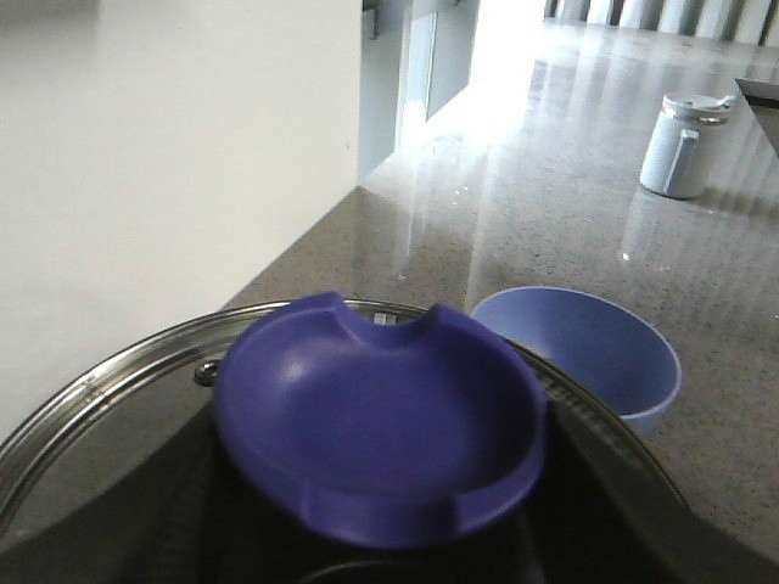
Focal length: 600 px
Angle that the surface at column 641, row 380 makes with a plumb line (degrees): 20°
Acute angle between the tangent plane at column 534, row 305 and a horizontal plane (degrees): 73°
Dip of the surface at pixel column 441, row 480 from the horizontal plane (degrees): 5°
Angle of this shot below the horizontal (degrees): 33°
